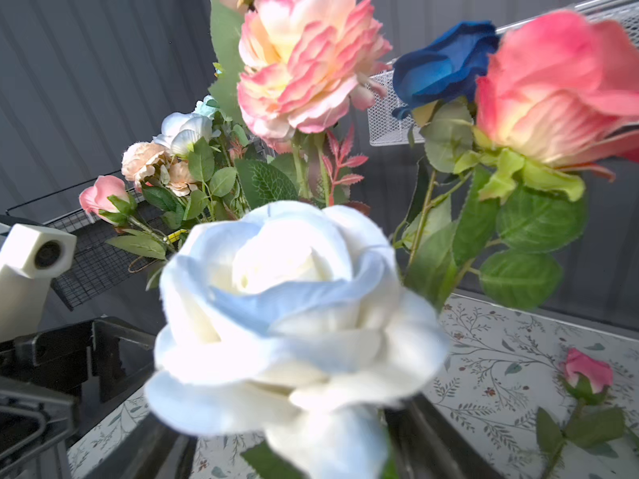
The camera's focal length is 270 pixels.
- Could you estimate how far point (534,118) is from the camera? I need it in centimetres.
- 12.8 centimetres.
- As seen in the photo, which lies farther from the camera: point (281,40) or point (460,169)?
- Point (460,169).
- Taking point (325,60) as the reference, how far behind it is point (21,26) in depth? I need it in centimetres.
- 29.6 centimetres.
- What's the 3D distance point (21,26) to point (392,399)? I need it in centimetres.
- 73.7 centimetres.
- From this vantage point, how far off is point (560,369)? I need it in centimetres.
- 46.8 centimetres.
